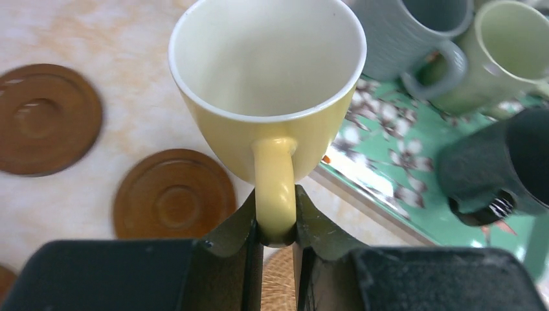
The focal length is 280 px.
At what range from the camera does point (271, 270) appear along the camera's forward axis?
0.251m

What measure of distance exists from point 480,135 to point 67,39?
1.374ft

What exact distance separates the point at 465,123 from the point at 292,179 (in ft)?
1.016

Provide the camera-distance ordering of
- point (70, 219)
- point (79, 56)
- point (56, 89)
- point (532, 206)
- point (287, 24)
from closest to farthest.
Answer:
point (287, 24) → point (532, 206) → point (70, 219) → point (56, 89) → point (79, 56)

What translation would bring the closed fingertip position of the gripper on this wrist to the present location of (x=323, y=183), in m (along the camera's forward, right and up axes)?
(0.136, 0.045, -0.009)

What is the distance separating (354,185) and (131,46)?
279mm

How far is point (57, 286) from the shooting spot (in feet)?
0.098

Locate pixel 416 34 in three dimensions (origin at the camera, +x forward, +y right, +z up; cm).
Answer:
(24.4, 12.1, 10.7)

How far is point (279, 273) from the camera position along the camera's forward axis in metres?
0.251

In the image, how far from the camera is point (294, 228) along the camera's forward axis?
97mm

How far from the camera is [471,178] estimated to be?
0.251 metres

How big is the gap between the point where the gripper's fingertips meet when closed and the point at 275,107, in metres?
0.066

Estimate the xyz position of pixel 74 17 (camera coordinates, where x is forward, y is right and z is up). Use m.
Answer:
(0.299, -0.221, 0.149)

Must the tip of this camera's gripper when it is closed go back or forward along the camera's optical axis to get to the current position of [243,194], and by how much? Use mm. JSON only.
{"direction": "forward", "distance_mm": 122}

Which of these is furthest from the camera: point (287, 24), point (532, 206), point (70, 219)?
point (70, 219)

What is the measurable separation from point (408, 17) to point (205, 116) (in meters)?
0.213

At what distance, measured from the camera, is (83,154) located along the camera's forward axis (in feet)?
0.840

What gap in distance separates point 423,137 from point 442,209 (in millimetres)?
81

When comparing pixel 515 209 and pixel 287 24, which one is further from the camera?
pixel 515 209

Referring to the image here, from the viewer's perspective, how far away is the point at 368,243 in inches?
10.85

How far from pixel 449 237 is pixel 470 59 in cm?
17.4

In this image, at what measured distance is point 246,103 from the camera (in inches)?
7.25

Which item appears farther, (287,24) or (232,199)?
(232,199)

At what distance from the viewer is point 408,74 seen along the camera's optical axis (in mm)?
300

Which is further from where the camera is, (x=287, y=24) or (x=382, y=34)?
(x=382, y=34)

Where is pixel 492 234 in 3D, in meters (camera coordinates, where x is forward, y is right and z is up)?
(0.292, 0.225, -0.084)

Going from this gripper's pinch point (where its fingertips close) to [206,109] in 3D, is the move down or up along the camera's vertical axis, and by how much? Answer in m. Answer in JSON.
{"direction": "up", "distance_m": 0.036}
